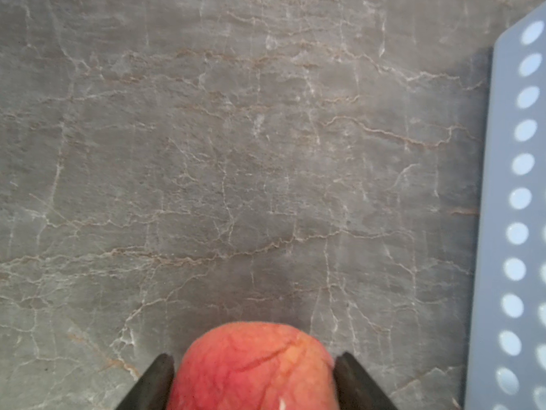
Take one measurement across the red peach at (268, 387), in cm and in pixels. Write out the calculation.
Physical size ≈ 5.0 cm
Edge pixels: (172, 387), (334, 387)
Apparent size = 334 − 172 = 162 px
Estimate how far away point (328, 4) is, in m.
0.142
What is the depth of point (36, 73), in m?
0.121
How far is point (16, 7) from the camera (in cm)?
12.1
